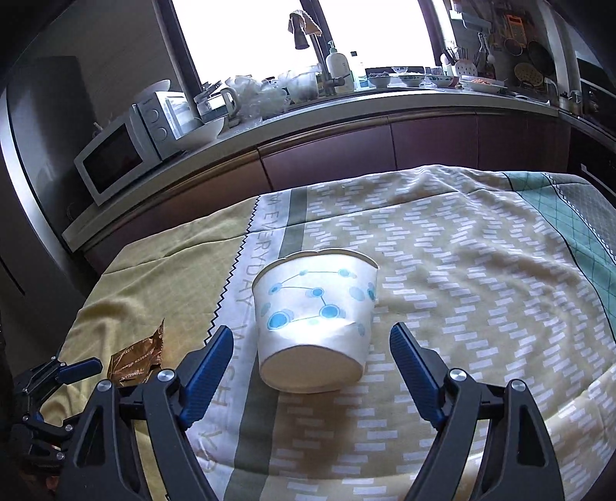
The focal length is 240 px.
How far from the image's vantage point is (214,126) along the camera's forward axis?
1.850ft

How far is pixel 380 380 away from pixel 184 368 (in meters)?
0.103

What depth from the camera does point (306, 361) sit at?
0.098 m

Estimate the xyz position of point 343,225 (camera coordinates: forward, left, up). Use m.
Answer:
(0.232, -0.033, 0.042)

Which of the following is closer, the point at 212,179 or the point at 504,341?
the point at 504,341

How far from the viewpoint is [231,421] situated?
12.1 cm

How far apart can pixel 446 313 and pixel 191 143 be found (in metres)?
0.741

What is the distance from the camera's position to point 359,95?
0.806 metres

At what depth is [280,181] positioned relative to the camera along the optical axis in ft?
1.829

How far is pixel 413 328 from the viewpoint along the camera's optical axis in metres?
0.138

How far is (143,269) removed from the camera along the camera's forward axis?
11.58 inches

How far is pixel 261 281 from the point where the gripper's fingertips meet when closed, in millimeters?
50

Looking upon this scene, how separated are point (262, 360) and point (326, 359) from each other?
29 mm

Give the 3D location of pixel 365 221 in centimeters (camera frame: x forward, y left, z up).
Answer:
(22.8, -5.5, 4.5)

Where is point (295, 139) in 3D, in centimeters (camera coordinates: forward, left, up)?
(49.9, 3.5, 30.1)

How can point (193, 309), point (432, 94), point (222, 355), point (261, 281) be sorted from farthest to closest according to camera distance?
point (432, 94) → point (193, 309) → point (261, 281) → point (222, 355)

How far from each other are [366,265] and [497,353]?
0.344ft

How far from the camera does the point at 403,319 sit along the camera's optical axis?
0.476ft

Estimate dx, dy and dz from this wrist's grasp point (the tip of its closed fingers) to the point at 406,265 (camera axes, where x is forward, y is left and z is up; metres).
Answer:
(0.047, -0.075, 0.038)

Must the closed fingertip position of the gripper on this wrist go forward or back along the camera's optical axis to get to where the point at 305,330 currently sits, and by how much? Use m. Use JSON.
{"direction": "back", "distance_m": 0.026}

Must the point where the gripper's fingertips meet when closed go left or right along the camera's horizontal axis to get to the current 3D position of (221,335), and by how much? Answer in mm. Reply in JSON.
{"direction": "left", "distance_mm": 43}

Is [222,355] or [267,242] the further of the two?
[267,242]

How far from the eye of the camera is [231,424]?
0.120 m

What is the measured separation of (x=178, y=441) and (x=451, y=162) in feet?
2.605

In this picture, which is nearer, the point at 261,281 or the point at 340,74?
the point at 261,281

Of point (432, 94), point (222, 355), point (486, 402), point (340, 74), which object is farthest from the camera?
point (340, 74)

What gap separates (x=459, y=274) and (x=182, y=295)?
26.0 cm
